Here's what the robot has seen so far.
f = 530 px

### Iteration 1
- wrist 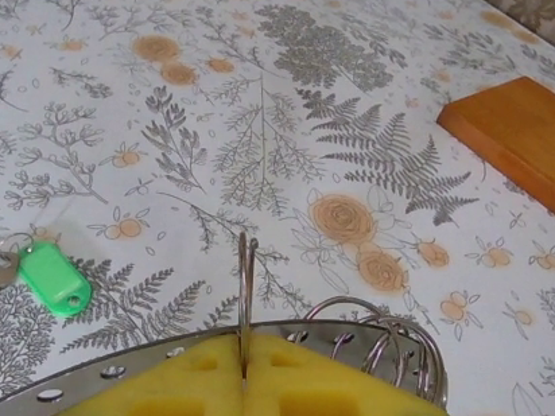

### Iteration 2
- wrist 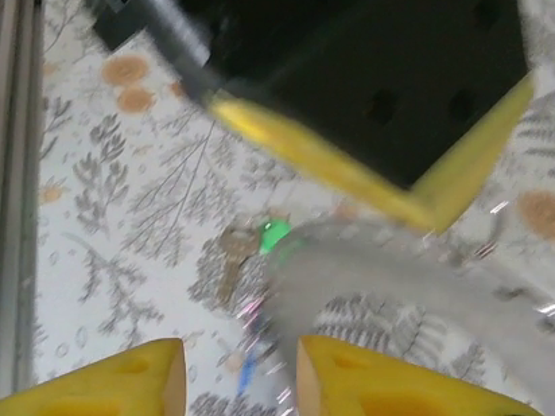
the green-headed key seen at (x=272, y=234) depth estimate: 32.8 centimeters
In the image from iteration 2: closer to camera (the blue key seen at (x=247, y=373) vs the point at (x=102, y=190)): the blue key seen at (x=247, y=373)
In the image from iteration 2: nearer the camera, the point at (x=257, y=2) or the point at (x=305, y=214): the point at (x=257, y=2)
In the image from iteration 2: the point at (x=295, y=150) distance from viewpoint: 8.9 centimeters
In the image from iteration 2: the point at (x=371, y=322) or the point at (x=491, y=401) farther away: the point at (x=371, y=322)
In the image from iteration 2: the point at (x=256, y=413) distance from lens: 26.4 centimeters
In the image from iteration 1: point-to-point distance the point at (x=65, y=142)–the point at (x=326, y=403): 29.8 centimeters
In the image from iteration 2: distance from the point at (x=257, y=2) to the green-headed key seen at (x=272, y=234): 25.0 centimeters
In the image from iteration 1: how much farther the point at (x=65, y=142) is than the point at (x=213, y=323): 6.3 centimeters
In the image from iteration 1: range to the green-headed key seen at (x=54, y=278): 25.4 centimeters
